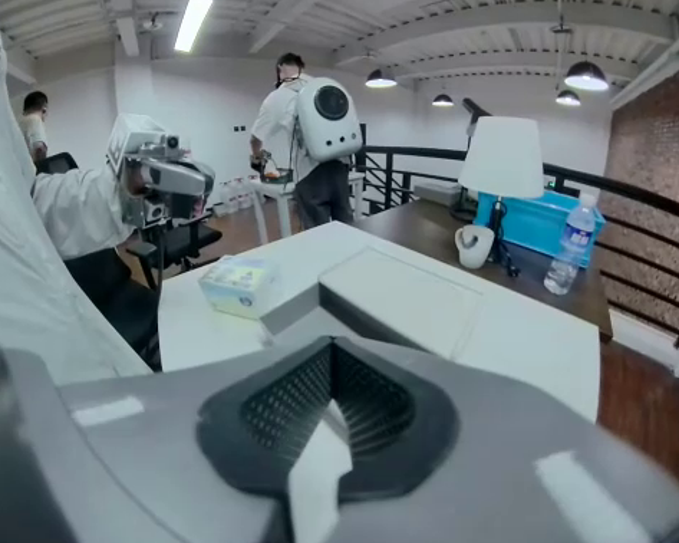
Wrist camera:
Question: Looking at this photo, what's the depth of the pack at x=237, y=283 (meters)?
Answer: It's 0.35 meters away.

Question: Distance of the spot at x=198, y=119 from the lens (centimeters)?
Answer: It's roughly 253 centimeters from the lens.

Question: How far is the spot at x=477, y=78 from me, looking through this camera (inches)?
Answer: Close to 113 inches.

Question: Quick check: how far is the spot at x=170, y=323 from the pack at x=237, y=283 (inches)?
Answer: Around 7 inches, point to point.

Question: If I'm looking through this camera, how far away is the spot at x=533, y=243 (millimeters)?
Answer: Roughly 525 millimeters from the viewpoint.

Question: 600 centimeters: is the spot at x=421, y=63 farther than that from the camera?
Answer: Nope

